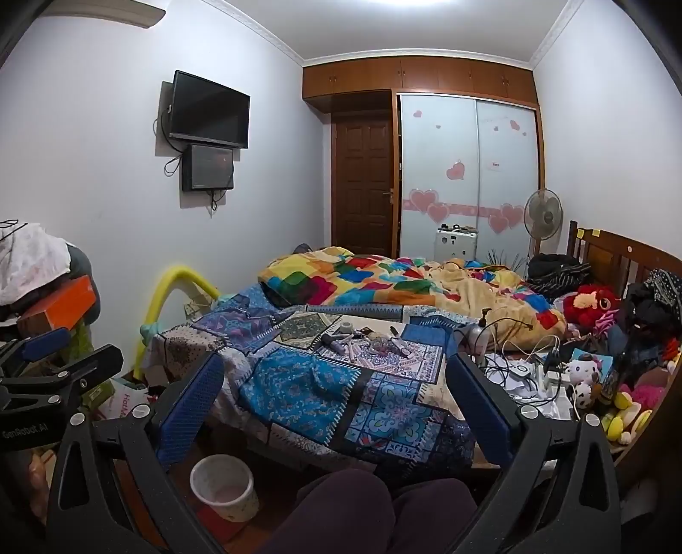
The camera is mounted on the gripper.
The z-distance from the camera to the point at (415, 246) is 2469 millimeters.
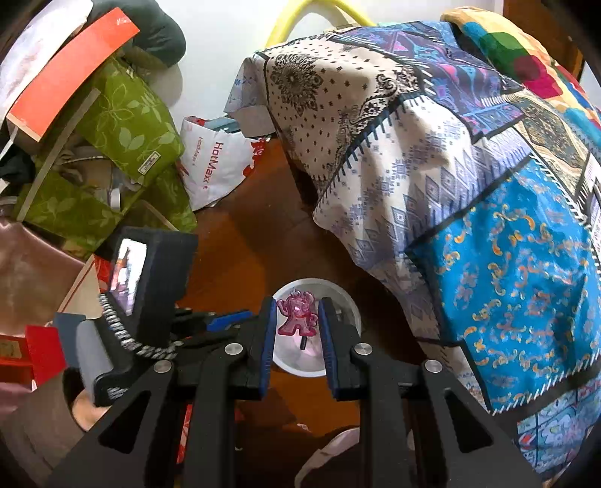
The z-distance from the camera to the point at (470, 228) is 161 millimeters.
